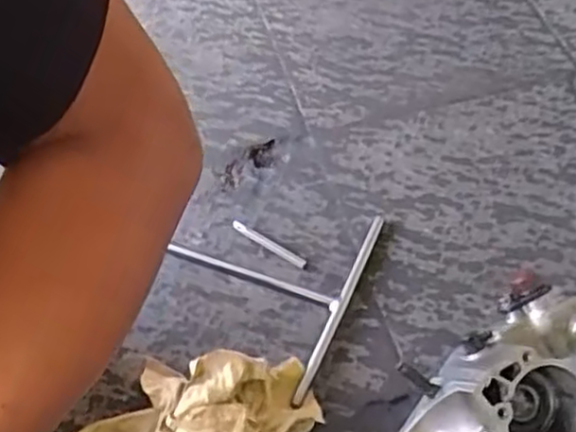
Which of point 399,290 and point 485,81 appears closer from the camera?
point 399,290

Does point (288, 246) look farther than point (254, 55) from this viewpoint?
No

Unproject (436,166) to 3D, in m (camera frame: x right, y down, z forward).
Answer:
(0.139, -0.046, 0.701)

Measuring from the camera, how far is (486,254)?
0.641 meters

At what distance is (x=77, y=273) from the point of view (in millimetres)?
259

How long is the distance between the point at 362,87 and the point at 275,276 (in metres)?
0.245

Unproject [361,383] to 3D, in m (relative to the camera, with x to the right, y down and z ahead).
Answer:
(0.058, 0.131, 0.574)

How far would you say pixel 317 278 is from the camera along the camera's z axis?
62.7cm

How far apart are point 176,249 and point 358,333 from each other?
0.176 m

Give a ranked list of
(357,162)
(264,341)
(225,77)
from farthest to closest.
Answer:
(225,77)
(357,162)
(264,341)

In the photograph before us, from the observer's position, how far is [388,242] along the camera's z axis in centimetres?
65.3

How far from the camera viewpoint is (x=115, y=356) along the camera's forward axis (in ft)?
1.922

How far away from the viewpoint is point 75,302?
25.8 centimetres

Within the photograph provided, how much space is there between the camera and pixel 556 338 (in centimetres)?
48.1

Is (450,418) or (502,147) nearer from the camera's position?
(450,418)

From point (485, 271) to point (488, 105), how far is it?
0.663 feet

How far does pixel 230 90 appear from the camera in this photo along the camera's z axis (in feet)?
2.551

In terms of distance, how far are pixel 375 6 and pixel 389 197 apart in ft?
0.892

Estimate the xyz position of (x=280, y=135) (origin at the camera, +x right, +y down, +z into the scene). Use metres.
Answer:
(-0.008, -0.079, 0.729)

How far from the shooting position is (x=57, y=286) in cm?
25.4

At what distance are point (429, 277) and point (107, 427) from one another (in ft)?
0.950

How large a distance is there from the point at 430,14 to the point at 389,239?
31.2 cm

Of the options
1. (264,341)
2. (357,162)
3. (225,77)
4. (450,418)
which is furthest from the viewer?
(225,77)
